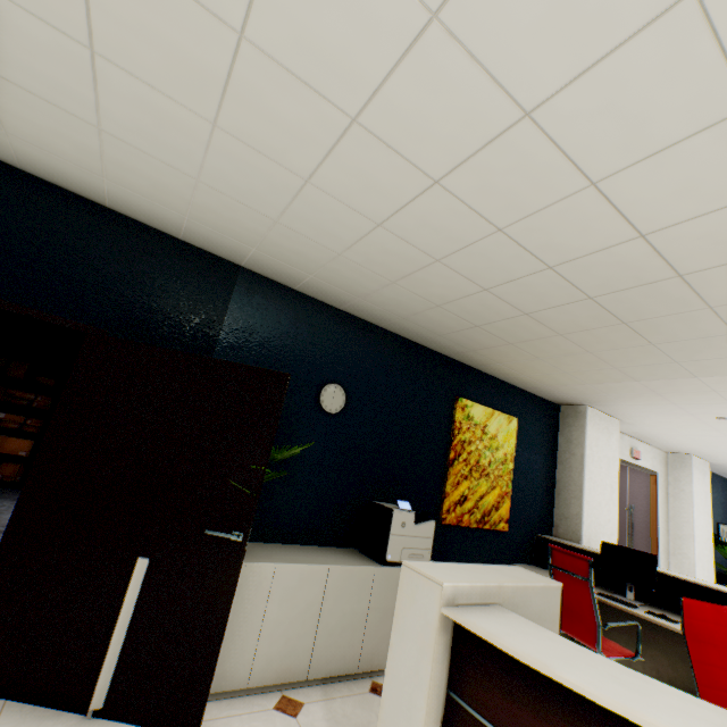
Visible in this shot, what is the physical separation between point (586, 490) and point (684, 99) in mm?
5021

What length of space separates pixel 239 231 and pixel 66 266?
3.93 ft

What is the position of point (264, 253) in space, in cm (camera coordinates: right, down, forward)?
(-79, -87, 288)

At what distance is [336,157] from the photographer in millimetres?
1805

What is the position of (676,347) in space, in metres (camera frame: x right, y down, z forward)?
(2.60, -0.14, 3.02)

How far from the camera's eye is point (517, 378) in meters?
4.72

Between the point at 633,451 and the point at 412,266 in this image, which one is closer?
the point at 412,266

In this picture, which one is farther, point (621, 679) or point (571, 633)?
point (571, 633)

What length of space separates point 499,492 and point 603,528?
75.7 inches

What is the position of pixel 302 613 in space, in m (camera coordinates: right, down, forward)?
(-0.44, 1.81, 2.62)

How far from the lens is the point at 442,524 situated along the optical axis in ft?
13.4

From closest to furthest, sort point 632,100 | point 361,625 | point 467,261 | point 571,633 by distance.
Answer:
1. point 632,100
2. point 467,261
3. point 361,625
4. point 571,633

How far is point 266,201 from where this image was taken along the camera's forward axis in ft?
7.38

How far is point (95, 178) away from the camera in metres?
2.37

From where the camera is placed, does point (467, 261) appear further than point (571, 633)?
No

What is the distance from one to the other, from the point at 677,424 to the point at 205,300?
6.48 metres

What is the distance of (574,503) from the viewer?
503 cm

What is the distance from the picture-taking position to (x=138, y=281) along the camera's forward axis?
2740 mm

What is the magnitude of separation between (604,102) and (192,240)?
2.74 m

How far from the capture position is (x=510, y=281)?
256 cm

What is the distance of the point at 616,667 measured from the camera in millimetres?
1199

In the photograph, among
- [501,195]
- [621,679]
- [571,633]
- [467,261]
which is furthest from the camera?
[571,633]

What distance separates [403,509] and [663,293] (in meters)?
2.52
